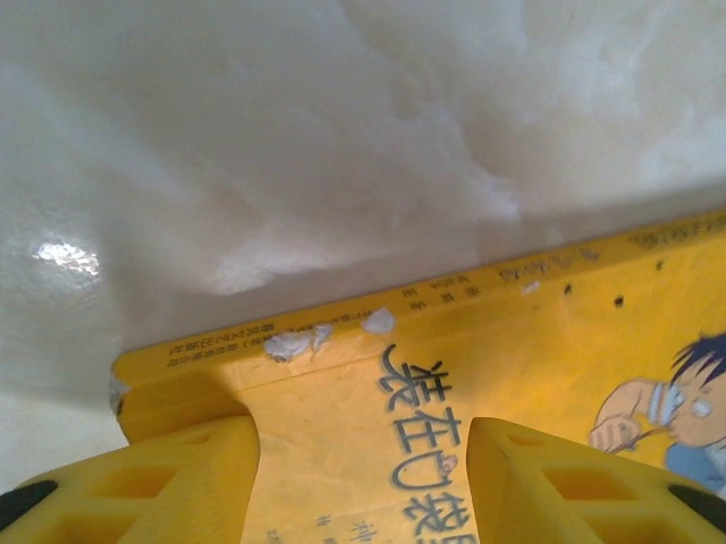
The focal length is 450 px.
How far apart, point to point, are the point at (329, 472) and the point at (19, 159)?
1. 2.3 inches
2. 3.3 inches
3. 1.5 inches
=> 2. 3.3 inches
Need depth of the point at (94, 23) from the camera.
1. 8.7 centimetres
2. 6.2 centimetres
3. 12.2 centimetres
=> 2. 6.2 centimetres
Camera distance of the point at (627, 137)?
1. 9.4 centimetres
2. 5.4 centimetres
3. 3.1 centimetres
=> 1. 9.4 centimetres
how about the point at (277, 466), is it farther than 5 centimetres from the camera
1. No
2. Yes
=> 2. Yes
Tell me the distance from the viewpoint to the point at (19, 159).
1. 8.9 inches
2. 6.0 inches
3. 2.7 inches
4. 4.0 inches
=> 3. 2.7 inches
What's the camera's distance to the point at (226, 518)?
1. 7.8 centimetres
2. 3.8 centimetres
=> 1. 7.8 centimetres
